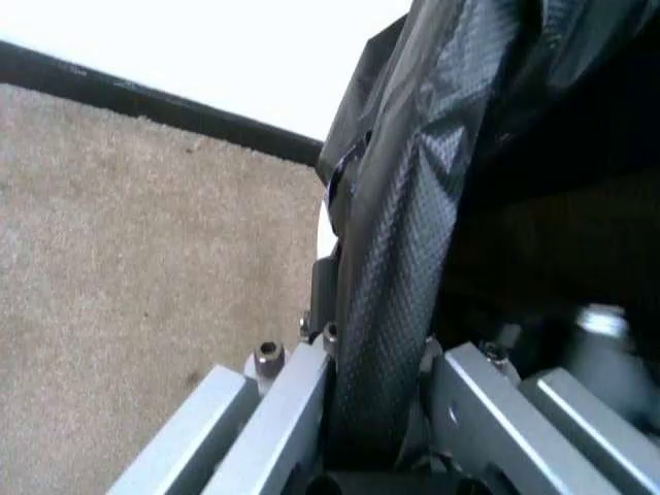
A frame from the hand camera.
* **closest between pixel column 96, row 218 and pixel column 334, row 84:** pixel column 96, row 218
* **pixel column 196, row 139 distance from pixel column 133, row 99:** 100 mm
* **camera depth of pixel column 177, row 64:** 485 mm
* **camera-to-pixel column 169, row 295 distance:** 467 mm
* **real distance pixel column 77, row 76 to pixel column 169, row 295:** 275 mm
